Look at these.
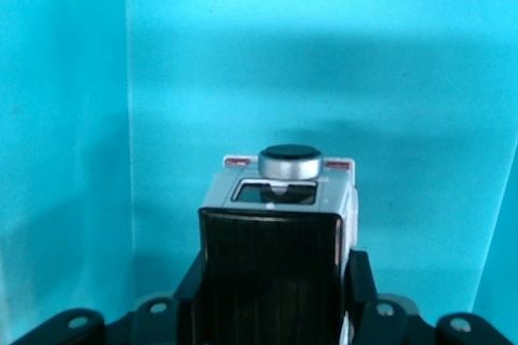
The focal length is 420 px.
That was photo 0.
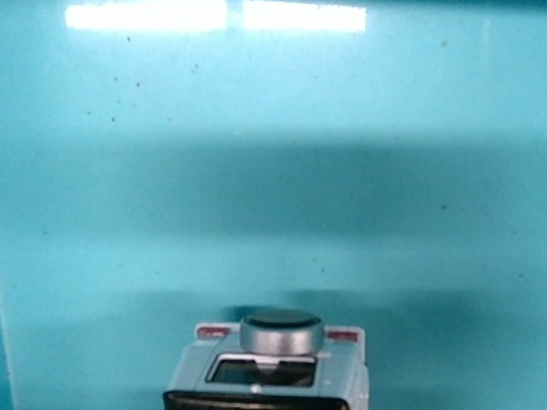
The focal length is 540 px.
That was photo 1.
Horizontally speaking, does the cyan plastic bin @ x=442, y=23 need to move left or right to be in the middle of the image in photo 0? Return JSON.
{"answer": "left"}
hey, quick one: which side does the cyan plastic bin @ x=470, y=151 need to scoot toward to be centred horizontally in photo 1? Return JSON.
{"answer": "left"}
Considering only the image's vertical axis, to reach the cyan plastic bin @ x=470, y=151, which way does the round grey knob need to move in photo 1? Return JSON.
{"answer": "up"}
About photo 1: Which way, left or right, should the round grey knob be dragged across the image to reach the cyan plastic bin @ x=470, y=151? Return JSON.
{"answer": "right"}
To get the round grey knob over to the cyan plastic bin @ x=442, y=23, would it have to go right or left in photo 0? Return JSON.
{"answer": "right"}
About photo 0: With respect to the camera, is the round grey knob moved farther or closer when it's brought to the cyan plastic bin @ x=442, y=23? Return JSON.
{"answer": "farther"}
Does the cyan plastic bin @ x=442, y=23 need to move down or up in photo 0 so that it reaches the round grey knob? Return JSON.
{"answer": "down"}
